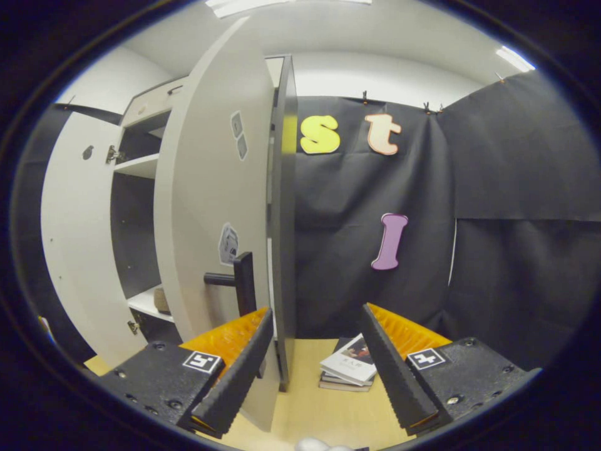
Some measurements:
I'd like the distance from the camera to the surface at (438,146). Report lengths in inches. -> Its depth is about 30.9 in.
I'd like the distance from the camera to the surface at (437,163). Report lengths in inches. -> Its depth is about 31.4 in.
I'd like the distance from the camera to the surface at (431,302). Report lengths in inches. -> Its depth is about 33.1 in.
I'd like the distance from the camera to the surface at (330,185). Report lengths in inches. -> Its depth is about 34.6 in.
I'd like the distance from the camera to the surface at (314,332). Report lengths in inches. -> Its depth is about 36.4 in.
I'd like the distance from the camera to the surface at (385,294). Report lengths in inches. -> Its depth is about 34.7 in.
